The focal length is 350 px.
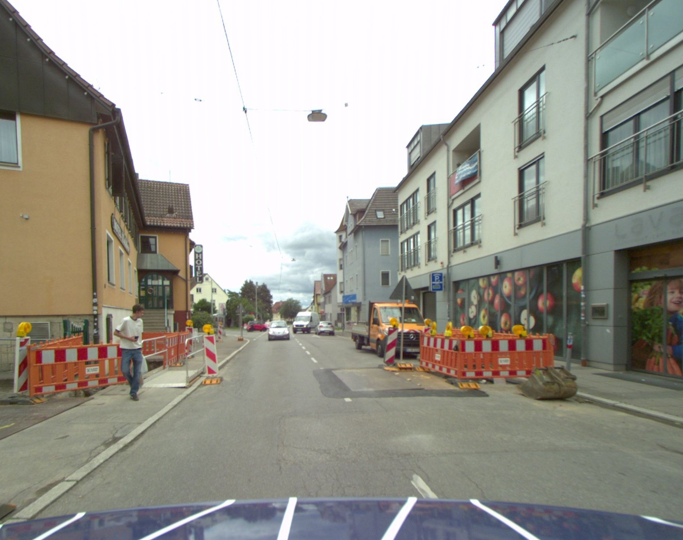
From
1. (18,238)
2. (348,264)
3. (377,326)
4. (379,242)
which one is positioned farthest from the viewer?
(348,264)

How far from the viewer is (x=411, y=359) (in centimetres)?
1452

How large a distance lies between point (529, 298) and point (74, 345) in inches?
555

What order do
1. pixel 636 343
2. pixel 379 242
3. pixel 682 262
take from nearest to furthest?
pixel 682 262 → pixel 636 343 → pixel 379 242

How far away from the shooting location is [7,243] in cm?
789

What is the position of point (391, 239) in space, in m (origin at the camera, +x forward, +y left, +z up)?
(36.57, -4.56, 2.76)

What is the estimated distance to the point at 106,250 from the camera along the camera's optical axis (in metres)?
10.6

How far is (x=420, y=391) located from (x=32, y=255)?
32.9 feet

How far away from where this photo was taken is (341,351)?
17.8 m

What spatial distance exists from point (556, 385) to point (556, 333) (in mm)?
5649

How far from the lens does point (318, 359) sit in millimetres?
14017

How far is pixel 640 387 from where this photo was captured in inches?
336

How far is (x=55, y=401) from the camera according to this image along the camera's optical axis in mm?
6258

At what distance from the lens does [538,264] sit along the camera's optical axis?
12.8 meters

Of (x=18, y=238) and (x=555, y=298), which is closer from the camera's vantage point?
(x=18, y=238)

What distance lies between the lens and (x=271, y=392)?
304 inches

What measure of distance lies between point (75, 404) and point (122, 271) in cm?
731

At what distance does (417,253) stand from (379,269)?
1188 centimetres

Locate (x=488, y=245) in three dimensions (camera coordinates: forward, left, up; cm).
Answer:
(1600, -595, 87)

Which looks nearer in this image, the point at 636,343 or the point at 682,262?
the point at 682,262

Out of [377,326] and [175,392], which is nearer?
[175,392]

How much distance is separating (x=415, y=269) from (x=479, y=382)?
54.2 ft

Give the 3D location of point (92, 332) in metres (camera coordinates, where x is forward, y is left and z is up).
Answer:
(8.42, 6.61, -1.62)
